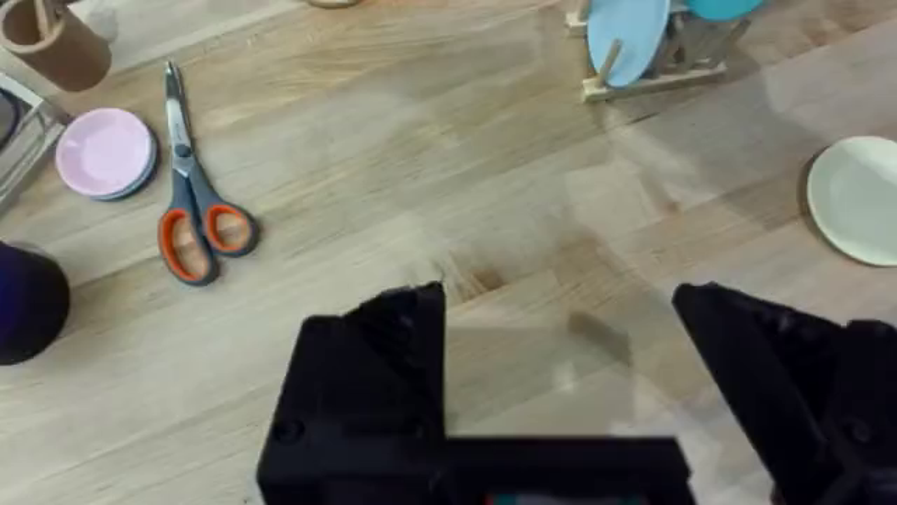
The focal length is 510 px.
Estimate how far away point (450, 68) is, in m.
0.47
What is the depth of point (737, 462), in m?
0.39
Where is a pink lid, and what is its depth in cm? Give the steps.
Pixel: (104, 147)
Opposite edges: (56, 152), (152, 152)
Apparent span = 152 - 56 = 96 px
Real span ~ 8.3 cm
Distance = focal length * real span / apparent span = 510 * 8.3 / 96 = 44.1 cm
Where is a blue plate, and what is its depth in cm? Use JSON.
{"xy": [627, 20], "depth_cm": 41.1}
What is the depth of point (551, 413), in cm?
40.1
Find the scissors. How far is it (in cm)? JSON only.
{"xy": [198, 204], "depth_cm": 43.0}
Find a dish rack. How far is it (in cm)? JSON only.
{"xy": [698, 41], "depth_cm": 42.1}
